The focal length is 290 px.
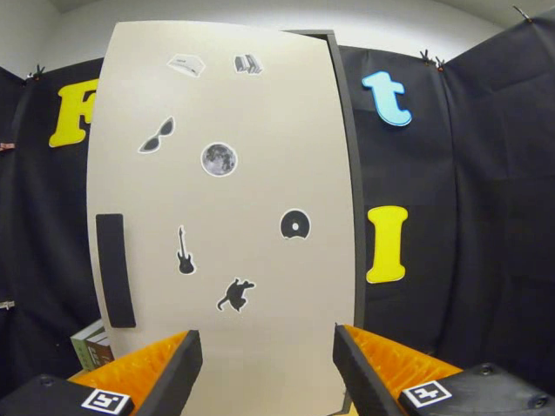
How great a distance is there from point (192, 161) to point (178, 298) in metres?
0.043

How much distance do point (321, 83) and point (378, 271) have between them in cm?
16.9

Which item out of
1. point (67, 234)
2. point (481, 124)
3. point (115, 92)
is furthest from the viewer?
point (67, 234)

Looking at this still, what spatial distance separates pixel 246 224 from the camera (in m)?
0.075

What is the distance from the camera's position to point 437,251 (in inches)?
8.09

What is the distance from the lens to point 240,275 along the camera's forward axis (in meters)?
0.075

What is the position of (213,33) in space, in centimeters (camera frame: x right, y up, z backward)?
(-2.0, 6.4, -7.2)

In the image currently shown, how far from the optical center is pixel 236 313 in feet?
0.244

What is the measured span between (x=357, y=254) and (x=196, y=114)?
2.61 inches

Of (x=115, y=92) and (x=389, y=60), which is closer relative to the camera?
(x=115, y=92)

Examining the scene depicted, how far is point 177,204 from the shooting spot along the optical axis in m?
0.070

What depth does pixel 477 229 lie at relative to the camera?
184mm

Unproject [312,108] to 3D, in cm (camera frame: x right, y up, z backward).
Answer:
(1.1, 3.4, -7.9)

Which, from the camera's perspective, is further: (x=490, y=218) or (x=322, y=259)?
(x=490, y=218)

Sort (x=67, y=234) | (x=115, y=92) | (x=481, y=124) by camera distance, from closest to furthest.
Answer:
(x=115, y=92), (x=481, y=124), (x=67, y=234)

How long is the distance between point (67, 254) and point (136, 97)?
0.919 feet

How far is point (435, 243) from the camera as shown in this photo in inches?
8.07

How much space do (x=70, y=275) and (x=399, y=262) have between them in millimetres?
336

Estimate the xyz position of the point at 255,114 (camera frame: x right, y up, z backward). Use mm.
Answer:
(-6, 30, -75)

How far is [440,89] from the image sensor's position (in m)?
0.206

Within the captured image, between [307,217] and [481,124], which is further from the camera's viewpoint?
[481,124]

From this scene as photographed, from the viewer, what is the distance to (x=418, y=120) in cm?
20.1

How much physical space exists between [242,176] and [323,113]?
1.31 inches
